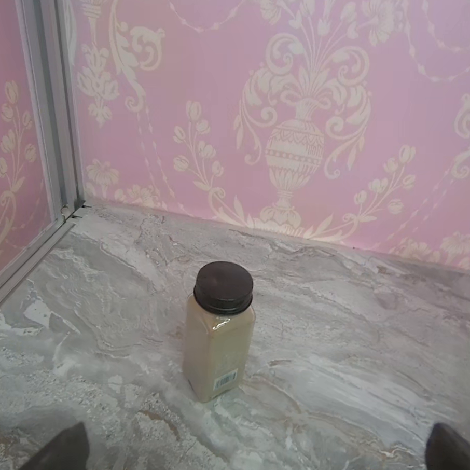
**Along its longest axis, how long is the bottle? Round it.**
About 11 centimetres.

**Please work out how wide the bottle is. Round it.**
About 5 centimetres.

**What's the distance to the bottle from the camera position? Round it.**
About 25 centimetres.

